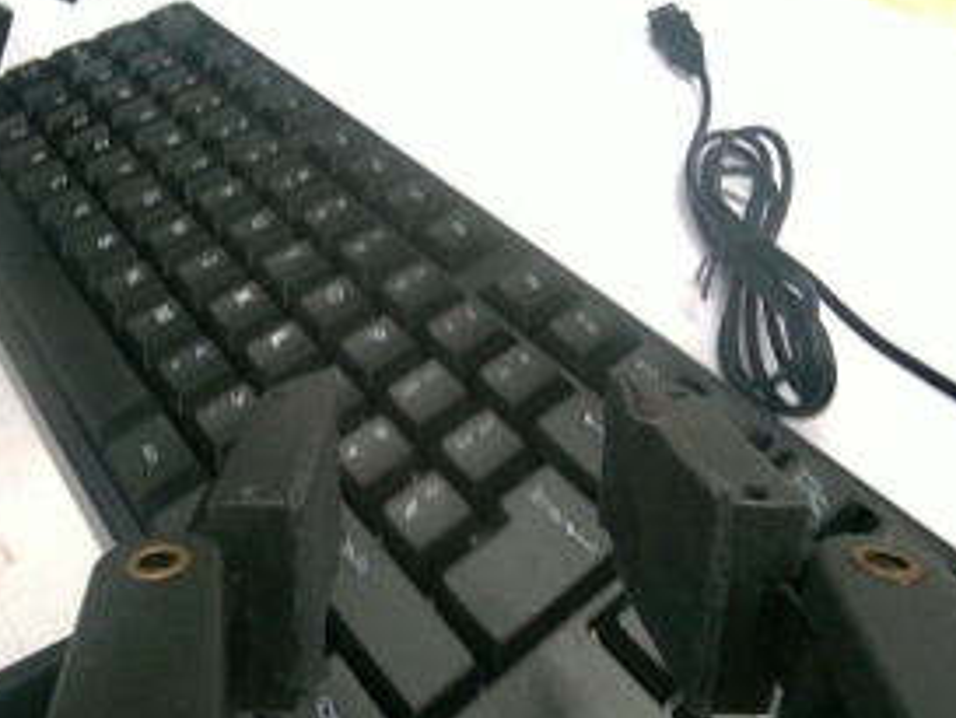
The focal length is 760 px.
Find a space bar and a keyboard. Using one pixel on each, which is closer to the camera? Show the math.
Space bar: at (110, 401), depth ≈ 18.0 cm
Keyboard: at (208, 243), depth ≈ 21.2 cm
Comparison: 18.0 < 21.2
Closer: space bar
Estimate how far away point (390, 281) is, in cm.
19.4
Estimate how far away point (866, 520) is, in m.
0.145
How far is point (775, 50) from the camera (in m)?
0.301
